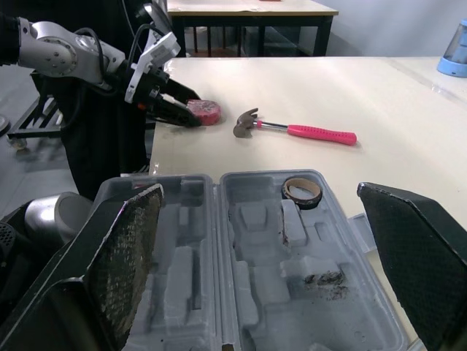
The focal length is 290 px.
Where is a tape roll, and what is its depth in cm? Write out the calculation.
Location: (305, 204)
Endpoints: (285, 182), (318, 202)
Apparent size = sqrt((318 - 285)^2 + (202 - 182)^2) = 39 px
Real size: about 4.2 cm
Distance = focal length * real size / apparent size = 290 * 4.2 / 39 = 31.2 cm
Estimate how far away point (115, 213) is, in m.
0.068
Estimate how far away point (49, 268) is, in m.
0.057
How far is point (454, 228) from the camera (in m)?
0.065
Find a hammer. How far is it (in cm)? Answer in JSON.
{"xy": [246, 121], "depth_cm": 43.6}
